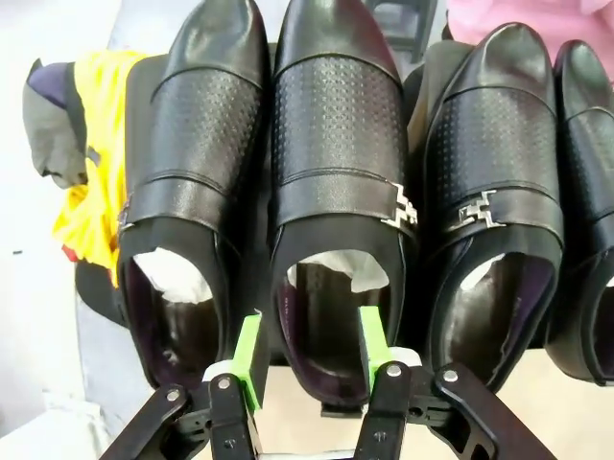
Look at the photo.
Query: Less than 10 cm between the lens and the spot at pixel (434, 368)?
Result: No.
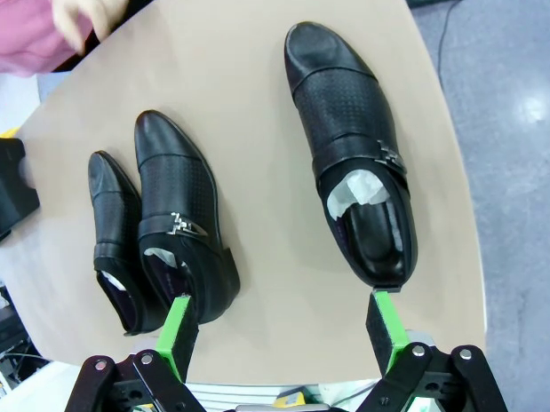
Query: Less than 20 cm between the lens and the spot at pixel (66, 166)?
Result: No.
